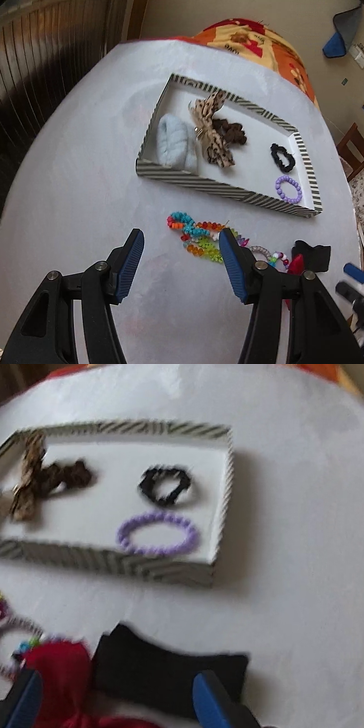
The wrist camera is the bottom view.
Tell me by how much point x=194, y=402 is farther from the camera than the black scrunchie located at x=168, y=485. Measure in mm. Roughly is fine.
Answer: Roughly 90 mm.
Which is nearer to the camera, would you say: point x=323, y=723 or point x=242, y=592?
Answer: Point x=323, y=723.
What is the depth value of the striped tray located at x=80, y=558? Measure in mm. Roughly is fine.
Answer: Roughly 247 mm.
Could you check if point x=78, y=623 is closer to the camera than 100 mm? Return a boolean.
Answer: False
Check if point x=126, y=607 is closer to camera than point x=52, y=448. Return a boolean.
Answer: True
